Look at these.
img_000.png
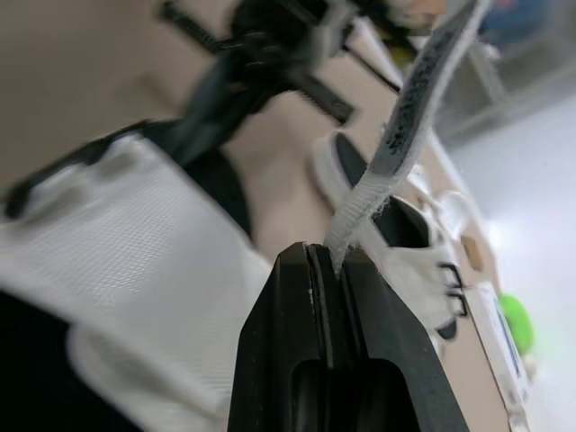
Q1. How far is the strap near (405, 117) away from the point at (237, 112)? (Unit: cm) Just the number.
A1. 14.2

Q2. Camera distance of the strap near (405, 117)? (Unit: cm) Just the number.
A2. 6.6

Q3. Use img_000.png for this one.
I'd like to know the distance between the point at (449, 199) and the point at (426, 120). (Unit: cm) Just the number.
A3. 45.7

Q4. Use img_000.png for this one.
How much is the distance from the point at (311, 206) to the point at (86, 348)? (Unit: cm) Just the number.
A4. 19.4

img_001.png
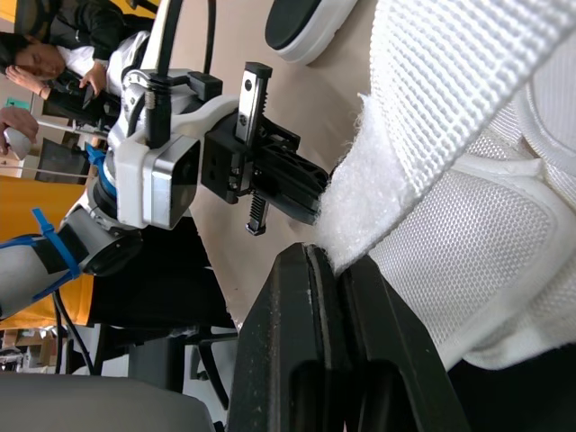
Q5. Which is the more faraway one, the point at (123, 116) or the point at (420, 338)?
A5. point at (123, 116)

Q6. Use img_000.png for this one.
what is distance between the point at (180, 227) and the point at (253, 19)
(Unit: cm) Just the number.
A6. 11.0

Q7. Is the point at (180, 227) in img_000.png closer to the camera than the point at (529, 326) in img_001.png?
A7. No

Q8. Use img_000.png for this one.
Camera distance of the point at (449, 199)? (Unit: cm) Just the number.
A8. 47.7

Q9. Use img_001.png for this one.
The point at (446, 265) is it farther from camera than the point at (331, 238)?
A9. Yes

